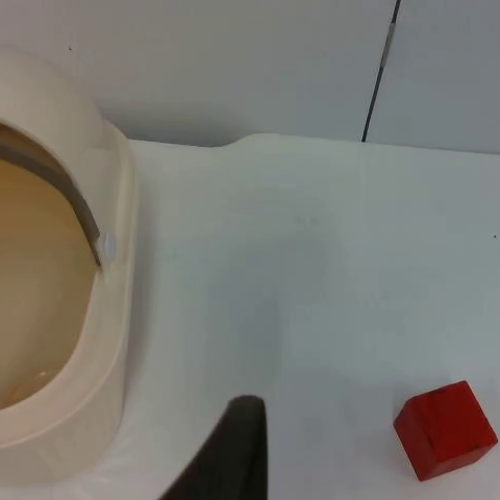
Let me know whether the red cube-shaped block exceeds 5 centimeters in width.
=> Yes
Which is further off, the box or the red cube-shaped block?
=> The red cube-shaped block
